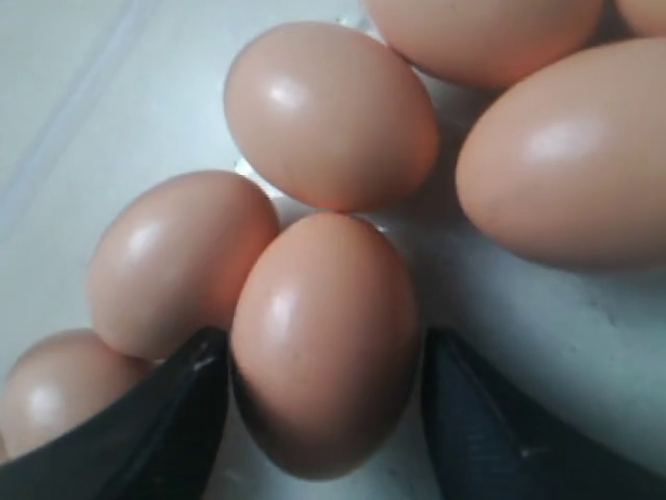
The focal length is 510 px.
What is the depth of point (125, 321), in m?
0.123
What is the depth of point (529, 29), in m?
0.097
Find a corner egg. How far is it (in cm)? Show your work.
Position in the image: (174, 259)
Edge pixels: (127, 355), (223, 172)
Apparent size = √((223 - 127)² + (355 - 172)²) = 207 px
Physical size ≈ 5.0 cm
Depth = focal length · physical size / apparent size = 510 · 5.0 / 207 = 12.3 cm
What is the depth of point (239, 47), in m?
0.175
